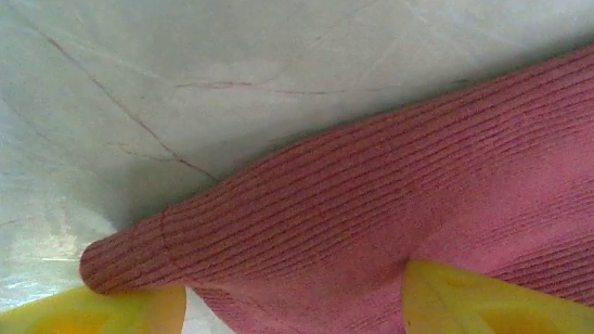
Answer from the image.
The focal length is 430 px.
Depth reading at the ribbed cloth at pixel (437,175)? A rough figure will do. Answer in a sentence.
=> In camera coordinates, the ribbed cloth at pixel (437,175) has a depth of 74 millimetres.
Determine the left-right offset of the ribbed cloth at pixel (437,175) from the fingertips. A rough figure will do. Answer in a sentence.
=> The side offset from the fingertips to the ribbed cloth at pixel (437,175) works out to 25 millimetres right.
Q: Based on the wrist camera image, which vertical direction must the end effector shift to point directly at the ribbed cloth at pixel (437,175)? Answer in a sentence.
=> In the wrist camera image, pointing straight at the ribbed cloth at pixel (437,175) requires the gripper to move up.
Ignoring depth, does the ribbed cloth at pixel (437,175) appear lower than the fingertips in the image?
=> No.
